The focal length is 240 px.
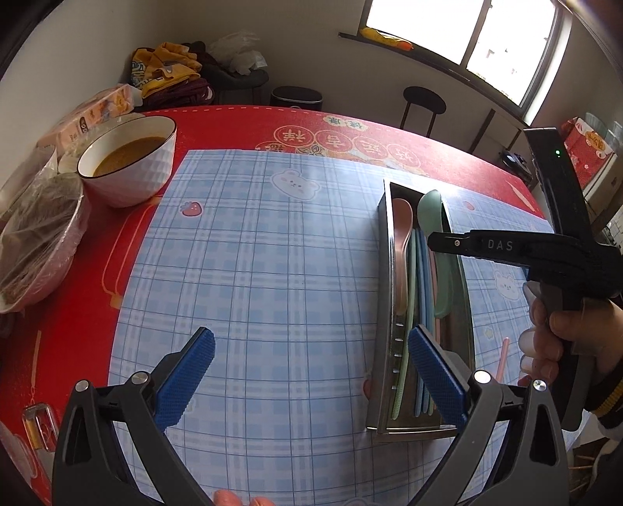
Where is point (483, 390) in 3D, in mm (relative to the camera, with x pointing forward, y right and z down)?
(53, 56, 43)

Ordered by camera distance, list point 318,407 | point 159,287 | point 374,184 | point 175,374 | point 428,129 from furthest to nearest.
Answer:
1. point 428,129
2. point 374,184
3. point 159,287
4. point 318,407
5. point 175,374

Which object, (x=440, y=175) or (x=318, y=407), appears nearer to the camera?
(x=318, y=407)

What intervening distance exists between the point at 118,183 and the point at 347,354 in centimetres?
29.6

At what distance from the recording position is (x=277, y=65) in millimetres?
853

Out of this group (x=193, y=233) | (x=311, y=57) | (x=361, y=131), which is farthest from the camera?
(x=311, y=57)

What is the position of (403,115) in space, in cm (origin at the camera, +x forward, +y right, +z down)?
(108.1, 51.8, -79.5)

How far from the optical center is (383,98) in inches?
39.65

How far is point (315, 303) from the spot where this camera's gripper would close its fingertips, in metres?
0.09

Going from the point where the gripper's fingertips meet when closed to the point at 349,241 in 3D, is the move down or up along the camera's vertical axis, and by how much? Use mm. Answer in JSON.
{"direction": "up", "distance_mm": 54}

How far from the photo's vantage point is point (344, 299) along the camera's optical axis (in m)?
0.23

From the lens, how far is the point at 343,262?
25.0 centimetres

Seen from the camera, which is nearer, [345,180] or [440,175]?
[345,180]

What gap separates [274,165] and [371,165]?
163 mm

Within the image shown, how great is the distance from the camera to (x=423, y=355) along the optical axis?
0.09 m

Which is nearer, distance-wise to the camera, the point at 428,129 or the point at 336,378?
the point at 336,378

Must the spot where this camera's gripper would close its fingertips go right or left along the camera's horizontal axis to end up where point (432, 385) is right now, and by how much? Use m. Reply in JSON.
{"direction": "right", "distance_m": 0.049}

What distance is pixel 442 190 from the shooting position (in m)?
0.38

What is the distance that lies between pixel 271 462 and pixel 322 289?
0.17 m

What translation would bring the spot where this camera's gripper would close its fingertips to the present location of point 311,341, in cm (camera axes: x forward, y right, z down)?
(6.8, 0.2, 3.7)

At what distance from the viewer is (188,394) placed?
0.08 m

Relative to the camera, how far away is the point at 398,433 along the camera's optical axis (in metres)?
0.13

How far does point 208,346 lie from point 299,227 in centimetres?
18.7

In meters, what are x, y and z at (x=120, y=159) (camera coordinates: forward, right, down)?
(0.243, -0.272, -0.143)

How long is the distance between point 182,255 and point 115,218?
128 mm

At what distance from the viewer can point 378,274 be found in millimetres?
249

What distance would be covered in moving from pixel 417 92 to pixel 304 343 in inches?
50.99
